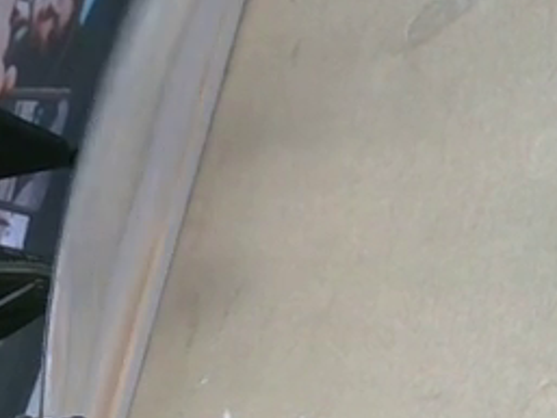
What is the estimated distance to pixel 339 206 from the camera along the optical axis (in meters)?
0.326

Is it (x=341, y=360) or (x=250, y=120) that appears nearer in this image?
(x=341, y=360)

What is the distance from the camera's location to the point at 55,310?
410 millimetres

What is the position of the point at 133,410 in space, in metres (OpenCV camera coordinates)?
(-0.060, 0.083, 0.385)

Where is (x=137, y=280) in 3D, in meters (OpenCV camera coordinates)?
(-0.060, 0.030, 0.400)

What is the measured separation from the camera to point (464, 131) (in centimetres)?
29.6

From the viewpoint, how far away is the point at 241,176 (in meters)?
0.370

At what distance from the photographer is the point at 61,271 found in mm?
437

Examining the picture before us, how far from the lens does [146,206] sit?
40.9 cm

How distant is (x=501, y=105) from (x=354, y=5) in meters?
0.079

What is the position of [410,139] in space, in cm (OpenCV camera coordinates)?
(3.8, -2.0, 31.1)

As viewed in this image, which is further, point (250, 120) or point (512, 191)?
point (250, 120)

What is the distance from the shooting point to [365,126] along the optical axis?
1.072 feet

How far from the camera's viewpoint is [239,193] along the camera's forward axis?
14.51 inches

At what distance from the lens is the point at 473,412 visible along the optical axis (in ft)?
0.877

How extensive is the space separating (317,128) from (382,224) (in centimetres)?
5.0

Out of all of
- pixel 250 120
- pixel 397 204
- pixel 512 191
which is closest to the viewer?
pixel 512 191

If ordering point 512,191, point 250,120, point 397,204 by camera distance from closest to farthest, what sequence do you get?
point 512,191, point 397,204, point 250,120

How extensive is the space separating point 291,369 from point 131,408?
0.096 meters

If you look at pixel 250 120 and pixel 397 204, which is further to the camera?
pixel 250 120

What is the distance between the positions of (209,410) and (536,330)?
134 millimetres

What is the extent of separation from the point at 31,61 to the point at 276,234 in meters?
0.254

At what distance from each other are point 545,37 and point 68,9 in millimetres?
299
